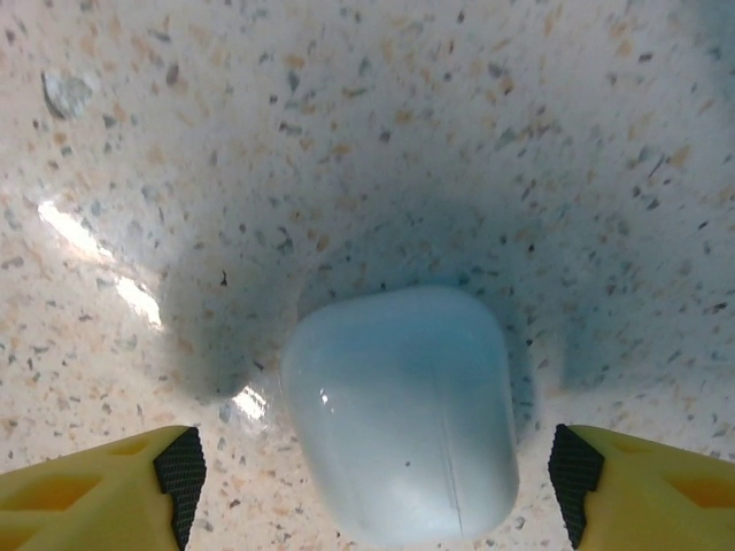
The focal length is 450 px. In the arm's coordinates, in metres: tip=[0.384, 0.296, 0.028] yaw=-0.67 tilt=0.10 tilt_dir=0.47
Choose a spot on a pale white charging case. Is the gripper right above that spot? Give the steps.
Pale white charging case: pixel (396, 414)
Going straight down, the gripper lands at: (375, 446)
Offset right in the picture ≈ 0.004 m
Offset up in the picture ≈ 0.013 m
Picture right, in the arm's axes = (cos(yaw), sin(yaw)) = (cos(-0.67), sin(-0.67)) = (0.784, -0.621)
Picture up, in the arm's axes = (-sin(yaw), cos(yaw)) = (0.621, 0.784)
Move = offset right * picture right + offset up * picture up = 0.004 * (0.784, -0.621) + 0.013 * (0.621, 0.784) = (0.011, 0.008) m
New position = tip + move = (0.384, 0.296) + (0.011, 0.008) = (0.395, 0.304) m
Length of the move = sqrt(0.011^2 + 0.008^2) = 0.014 m
Lined up (within 0.02 m)? 0.014 < 0.02, so yes
